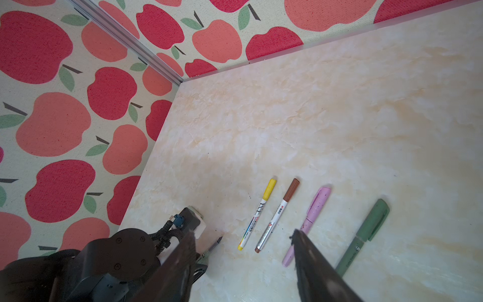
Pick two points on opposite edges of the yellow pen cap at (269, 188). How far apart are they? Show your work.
Physical size ≈ 4.2 cm
Opposite edges: (264, 199), (274, 179)
Size in the image = √((274 - 264)² + (199 - 179)²) = 22 px
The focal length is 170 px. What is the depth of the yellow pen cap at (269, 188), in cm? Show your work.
Depth = focal length · physical size / size in the image = 170 · 4.2 / 22 = 32.5 cm
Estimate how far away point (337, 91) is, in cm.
33.4
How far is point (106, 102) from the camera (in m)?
0.618
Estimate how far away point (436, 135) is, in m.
0.230
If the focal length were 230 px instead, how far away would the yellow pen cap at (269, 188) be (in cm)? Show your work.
Depth = focal length · physical size / size in the image = 230 · 4.2 / 22 = 43.9 cm
